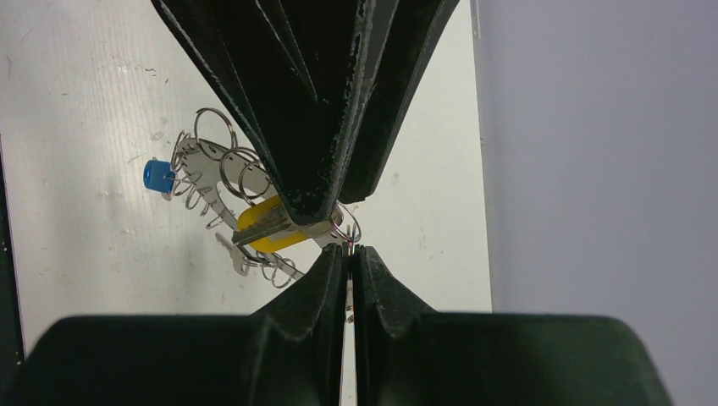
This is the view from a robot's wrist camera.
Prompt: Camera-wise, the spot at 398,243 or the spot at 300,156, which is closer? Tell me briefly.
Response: The spot at 300,156.

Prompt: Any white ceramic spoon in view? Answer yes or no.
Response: No.

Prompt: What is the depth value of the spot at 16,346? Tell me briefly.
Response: Approximately 277mm.

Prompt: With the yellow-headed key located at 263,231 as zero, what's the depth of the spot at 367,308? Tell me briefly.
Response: Approximately -63mm.

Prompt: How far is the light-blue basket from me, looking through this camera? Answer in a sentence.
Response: I'd need a view that shows the light-blue basket, and this one doesn't.

